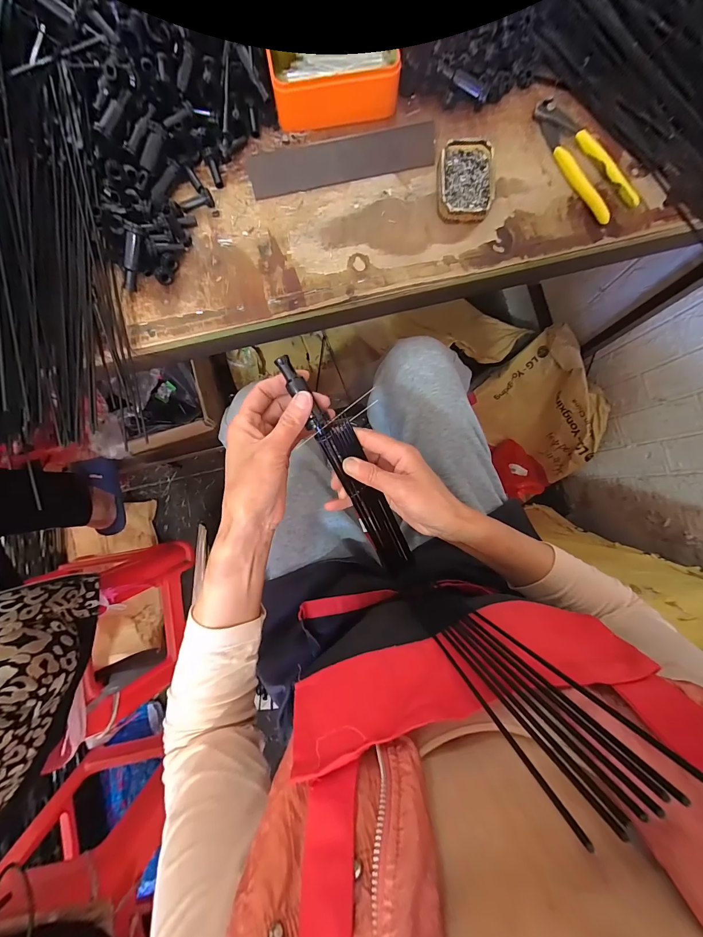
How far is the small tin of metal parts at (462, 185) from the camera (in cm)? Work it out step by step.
Edge pixels: (465, 139), (465, 222)
Physical size parallel to the image plane: about 9.7 cm
Size in the image = 222 - 139 = 83 px
Focal length: about 340 px
Depth = focal length * physical size / size in the image = 340 * 9.7 / 83 = 39.7 cm
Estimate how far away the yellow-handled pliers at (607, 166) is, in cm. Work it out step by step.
Edge pixels: (546, 98), (627, 207)
Physical size parallel to the image plane: about 16.0 cm
Size in the image = sqrt((627 - 546)^2 + (207 - 98)^2) = 136 px
Depth = focal length * physical size / size in the image = 340 * 16.0 / 136 = 40.0 cm
